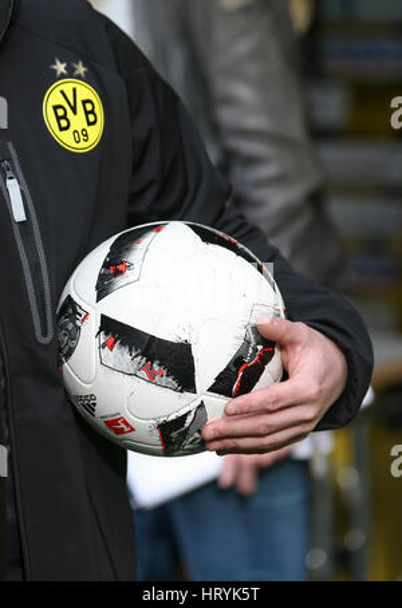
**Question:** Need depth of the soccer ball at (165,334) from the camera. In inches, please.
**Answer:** Maybe 53.6 inches.

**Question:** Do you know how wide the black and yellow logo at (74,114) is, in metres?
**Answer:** The black and yellow logo at (74,114): about 0.072 metres.

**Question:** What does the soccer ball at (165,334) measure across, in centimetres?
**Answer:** About 22.2 centimetres across.

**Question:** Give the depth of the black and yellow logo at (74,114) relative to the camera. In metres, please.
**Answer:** About 1.403 metres from the camera.

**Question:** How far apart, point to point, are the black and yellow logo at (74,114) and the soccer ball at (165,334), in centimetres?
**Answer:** Best guess: 23.3 centimetres.

